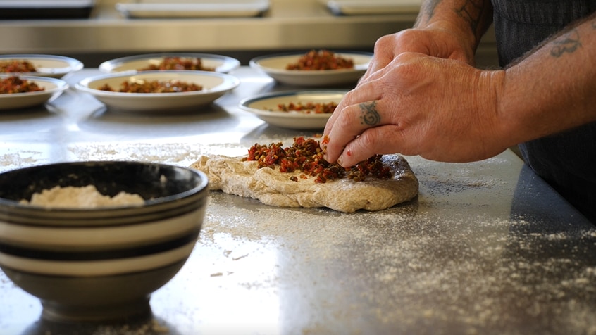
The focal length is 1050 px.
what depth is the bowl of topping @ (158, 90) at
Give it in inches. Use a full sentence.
From the viewpoint of this photo, the bowl of topping @ (158, 90) is 52.7 inches away.

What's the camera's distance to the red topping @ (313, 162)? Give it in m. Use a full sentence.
Relative to the camera, the red topping @ (313, 162) sits at a depth of 0.973 meters.

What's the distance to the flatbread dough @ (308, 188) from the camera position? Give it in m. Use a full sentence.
The flatbread dough @ (308, 188) lies at roughly 0.917 meters from the camera.

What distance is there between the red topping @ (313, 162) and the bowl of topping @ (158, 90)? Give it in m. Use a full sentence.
The estimated distance from the bowl of topping @ (158, 90) to the red topping @ (313, 162) is 0.423 meters.

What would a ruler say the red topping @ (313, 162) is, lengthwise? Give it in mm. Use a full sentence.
The overall length of the red topping @ (313, 162) works out to 132 millimeters.

